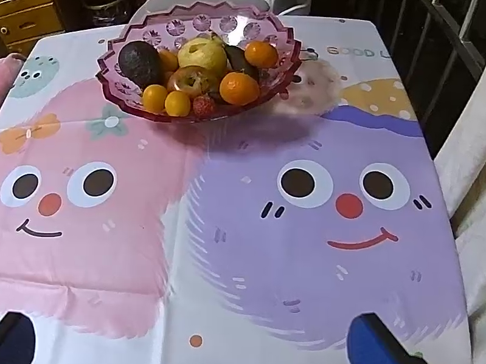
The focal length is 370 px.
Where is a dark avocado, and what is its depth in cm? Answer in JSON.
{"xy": [140, 64], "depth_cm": 46.0}
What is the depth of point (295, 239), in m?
0.390
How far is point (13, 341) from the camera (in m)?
0.100
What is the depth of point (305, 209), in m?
0.406
